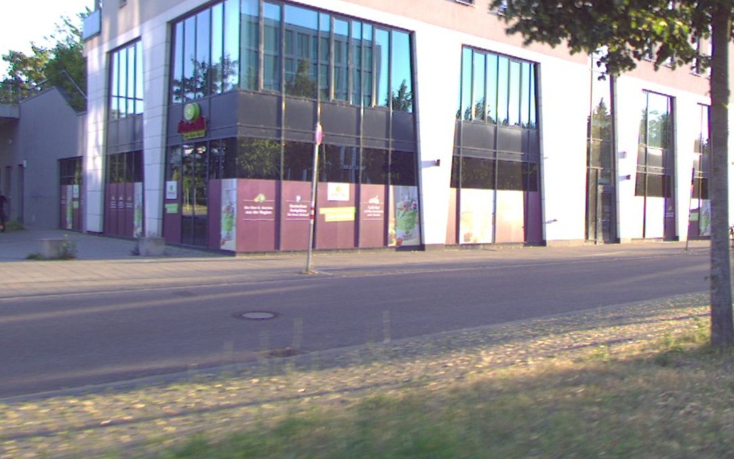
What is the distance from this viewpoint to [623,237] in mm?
29740

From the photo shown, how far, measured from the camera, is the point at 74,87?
97.5ft

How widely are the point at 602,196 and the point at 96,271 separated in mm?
21718

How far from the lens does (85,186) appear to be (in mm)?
27338

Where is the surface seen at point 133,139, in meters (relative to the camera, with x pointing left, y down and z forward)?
(8.11, -3.02, 23.43)

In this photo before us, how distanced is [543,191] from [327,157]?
10.3 meters

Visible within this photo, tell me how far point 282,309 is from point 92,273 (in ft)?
17.2

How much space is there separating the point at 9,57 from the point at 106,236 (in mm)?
34083

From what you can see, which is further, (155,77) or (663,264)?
(155,77)

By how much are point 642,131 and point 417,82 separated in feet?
45.6

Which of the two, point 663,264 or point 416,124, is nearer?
point 663,264

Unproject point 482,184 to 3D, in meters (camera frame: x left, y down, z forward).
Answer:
(-4.11, -1.55, 23.85)

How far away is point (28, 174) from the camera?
3461 centimetres

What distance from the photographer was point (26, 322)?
867cm

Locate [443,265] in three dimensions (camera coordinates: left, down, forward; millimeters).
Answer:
(-1924, 872, 16973)

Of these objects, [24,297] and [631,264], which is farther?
[631,264]

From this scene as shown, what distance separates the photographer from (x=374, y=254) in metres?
19.4

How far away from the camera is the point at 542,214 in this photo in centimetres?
2615

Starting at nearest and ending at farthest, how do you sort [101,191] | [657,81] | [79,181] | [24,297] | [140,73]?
[24,297]
[140,73]
[101,191]
[79,181]
[657,81]

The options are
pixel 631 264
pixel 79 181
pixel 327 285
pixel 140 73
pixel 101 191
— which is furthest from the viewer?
pixel 79 181

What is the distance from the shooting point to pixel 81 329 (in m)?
8.50

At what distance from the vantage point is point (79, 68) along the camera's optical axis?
95.6 ft

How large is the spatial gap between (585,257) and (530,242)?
4.95 metres
